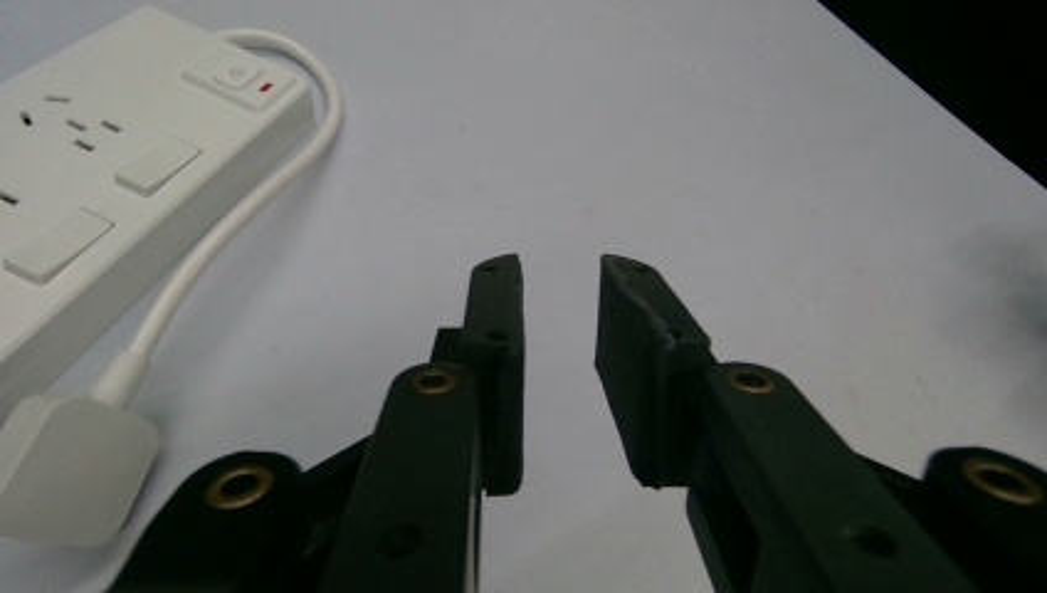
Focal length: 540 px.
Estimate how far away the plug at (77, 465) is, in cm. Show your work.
True size ≈ 3.9 cm
Endpoints: (73, 547), (82, 399)
Size in pixels = √((82 - 73)² + (547 - 399)²) = 148 px
Depth = focal length · true size / size in pixels = 540 · 3.9 / 148 = 14.2 cm
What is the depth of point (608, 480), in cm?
20.3
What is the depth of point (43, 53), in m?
0.25
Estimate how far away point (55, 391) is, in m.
0.17
